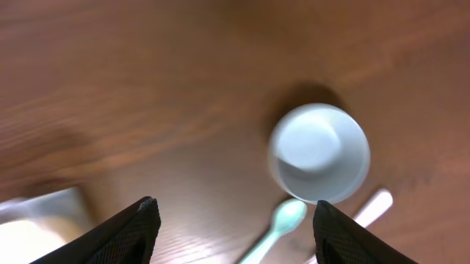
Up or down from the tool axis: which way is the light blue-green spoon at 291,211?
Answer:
Down.
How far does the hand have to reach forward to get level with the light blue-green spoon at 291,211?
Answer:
18.6 cm.
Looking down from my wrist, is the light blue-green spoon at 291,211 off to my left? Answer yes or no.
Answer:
No.
